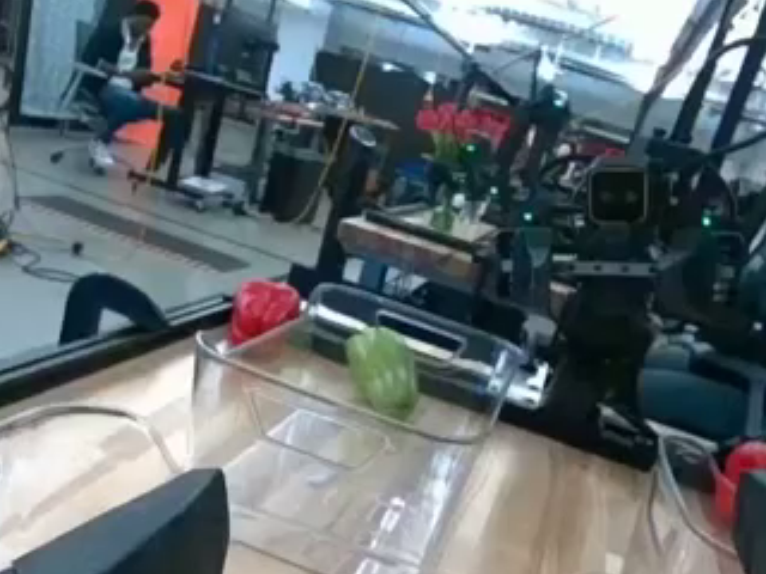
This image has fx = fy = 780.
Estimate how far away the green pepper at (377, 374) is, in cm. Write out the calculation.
True span ≈ 5.3 cm
Edges: (355, 380), (413, 366)
Span in pixels = √((413 - 355)² + (380 - 366)²) = 60 px
Depth = focal length × true span / span in pixels = 780 × 5.3 / 60 = 68.9 cm
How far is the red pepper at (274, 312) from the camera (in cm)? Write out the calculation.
True span ≈ 6.0 cm
Edges: (233, 312), (298, 312)
Span in pixels = 298 - 233 = 65 px
Depth = focal length × true span / span in pixels = 780 × 6.0 / 65 = 72.0 cm
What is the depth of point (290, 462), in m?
0.545
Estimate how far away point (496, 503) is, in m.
0.575
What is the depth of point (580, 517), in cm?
59.4
